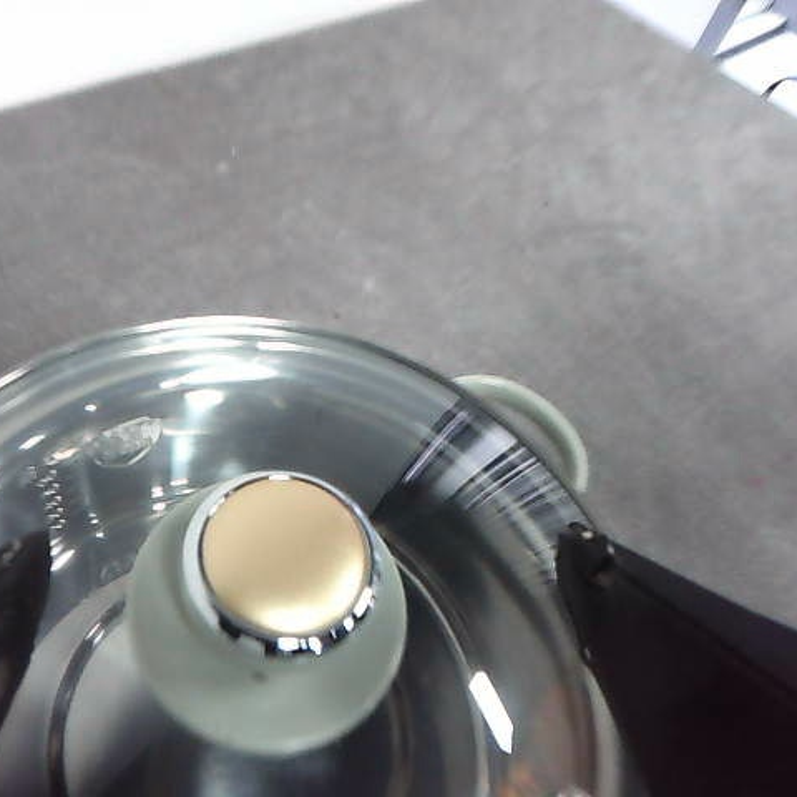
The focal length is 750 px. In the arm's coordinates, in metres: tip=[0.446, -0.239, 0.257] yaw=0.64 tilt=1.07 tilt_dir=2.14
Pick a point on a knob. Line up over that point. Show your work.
Knob: pixel (271, 621)
Going straight down, the gripper lands at: (278, 662)
Offset right in the image ≈ -0.003 m
Offset up in the image ≈ 0.008 m
Image right, in the arm's axes = (cos(yaw), sin(yaw)) = (cos(0.64), sin(0.64)) = (0.802, 0.597)
Image up, in the arm's axes = (-sin(yaw), cos(yaw)) = (-0.597, 0.802)
Move = offset right · image right + offset up · image up = -0.003 · (0.802, 0.597) + 0.008 · (-0.597, 0.802) = (-0.007, 0.005) m
New position = tip + move = (0.446, -0.239) + (-0.007, 0.005) = (0.439, -0.234) m
Distance to move = √((-0.007)² + 0.005²) = 0.009 m
Lined up already (within 0.02 m)? 0.009 < 0.02, so yes
